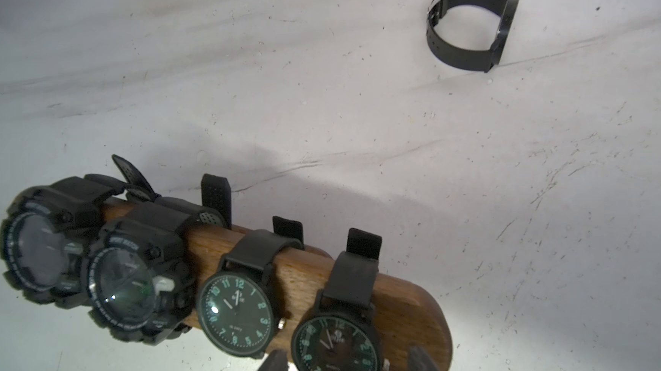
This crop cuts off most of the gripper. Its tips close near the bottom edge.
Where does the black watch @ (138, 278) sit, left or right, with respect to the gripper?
Left, I think.
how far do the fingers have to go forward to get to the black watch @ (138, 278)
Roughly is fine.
3 cm along the approach axis.
